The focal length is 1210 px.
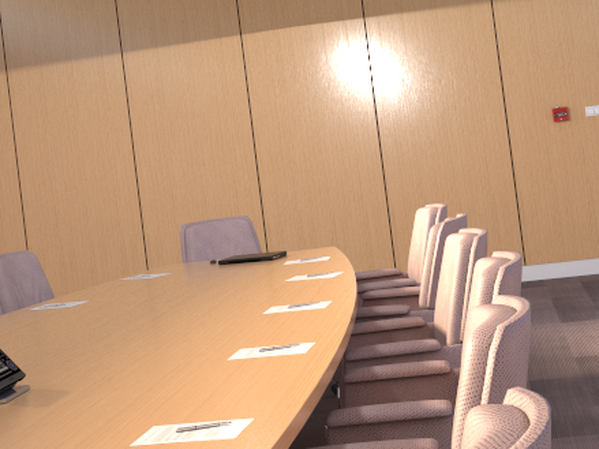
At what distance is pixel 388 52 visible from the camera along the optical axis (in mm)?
10266

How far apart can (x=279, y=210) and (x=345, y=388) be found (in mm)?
6738

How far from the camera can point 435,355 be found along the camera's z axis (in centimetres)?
418

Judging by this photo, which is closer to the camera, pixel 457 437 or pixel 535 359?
pixel 457 437

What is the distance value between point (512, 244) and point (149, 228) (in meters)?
3.15

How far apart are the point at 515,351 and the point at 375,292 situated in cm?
337

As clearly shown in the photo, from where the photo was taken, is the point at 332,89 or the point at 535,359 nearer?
the point at 535,359

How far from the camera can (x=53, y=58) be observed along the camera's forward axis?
10.7 metres

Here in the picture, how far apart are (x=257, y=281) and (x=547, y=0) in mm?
5449

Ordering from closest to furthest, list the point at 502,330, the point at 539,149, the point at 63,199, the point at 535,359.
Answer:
the point at 502,330 < the point at 535,359 < the point at 539,149 < the point at 63,199

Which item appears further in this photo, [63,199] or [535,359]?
[63,199]

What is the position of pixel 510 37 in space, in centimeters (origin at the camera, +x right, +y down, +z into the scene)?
(178, -157, 1010)

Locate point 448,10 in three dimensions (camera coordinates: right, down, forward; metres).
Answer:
(1.26, -1.82, 10.16)

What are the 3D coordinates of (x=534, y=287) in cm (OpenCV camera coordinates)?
(189, 50, 982)

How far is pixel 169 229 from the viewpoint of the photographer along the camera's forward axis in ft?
35.0

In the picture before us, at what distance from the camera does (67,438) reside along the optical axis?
2726mm

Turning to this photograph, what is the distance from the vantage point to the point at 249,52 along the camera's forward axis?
411 inches

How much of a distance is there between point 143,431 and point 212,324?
1.62 metres

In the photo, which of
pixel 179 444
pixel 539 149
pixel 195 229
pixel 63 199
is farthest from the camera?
pixel 63 199

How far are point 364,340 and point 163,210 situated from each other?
6.12 metres

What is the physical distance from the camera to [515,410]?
1663 millimetres

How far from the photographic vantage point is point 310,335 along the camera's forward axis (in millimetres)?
3790

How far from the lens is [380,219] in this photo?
10.4 metres
